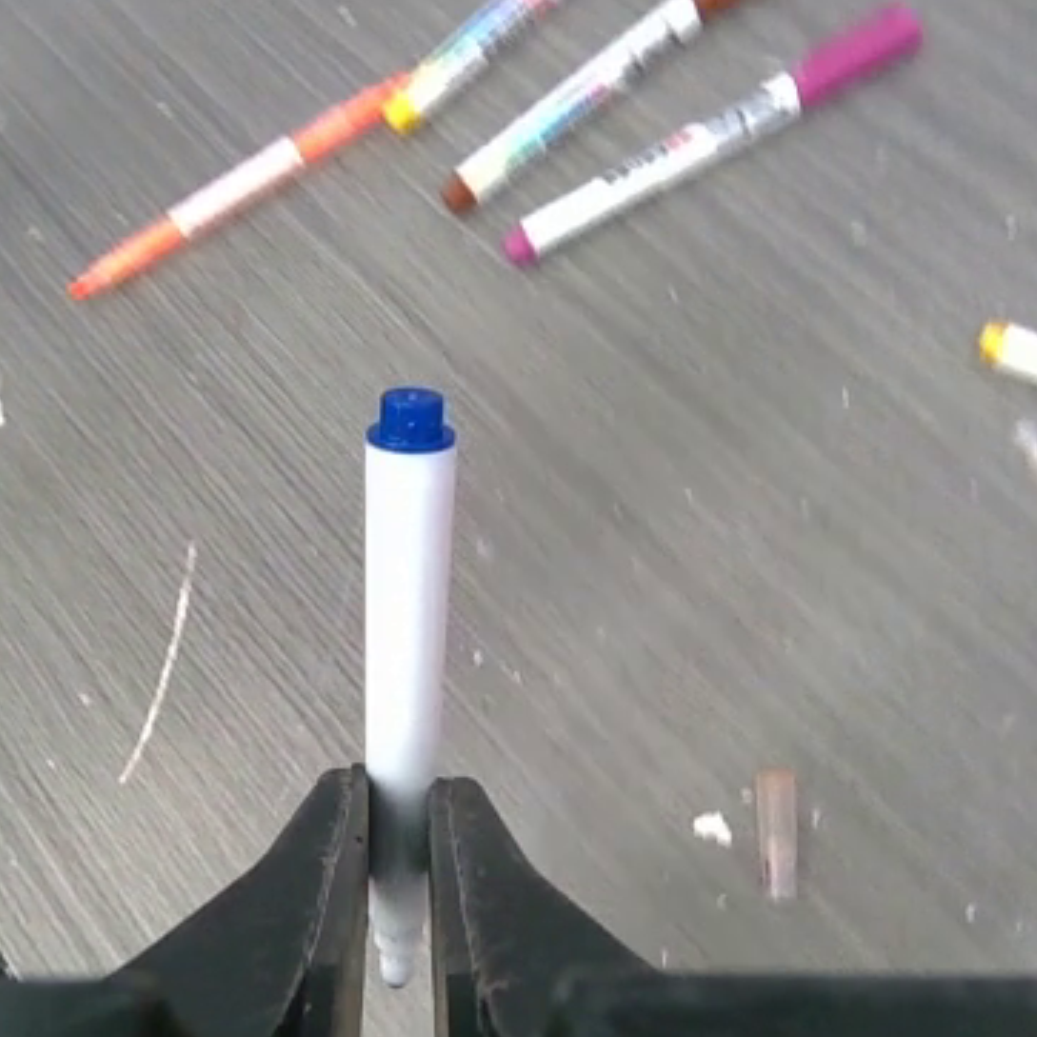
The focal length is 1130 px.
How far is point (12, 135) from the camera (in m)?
0.419
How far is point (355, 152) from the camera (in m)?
0.382
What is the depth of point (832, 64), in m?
0.340
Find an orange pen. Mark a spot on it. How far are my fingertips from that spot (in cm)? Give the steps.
Where the fingertips would meet: pixel (399, 796), depth ≈ 14.9 cm
Orange pen: pixel (307, 147), depth ≈ 38.0 cm
Forward = object depth - fingertip depth = 38.0 - 14.9 = 23.1 cm
Right of the fingertips ≈ -3.5 cm
Down from the fingertips ≈ -19.3 cm
Distance = sqrt(forward^2 + right^2 + down^2) = sqrt(23.1^2 + (-3.5)^2 + (-19.3)^2) = 30.3 cm
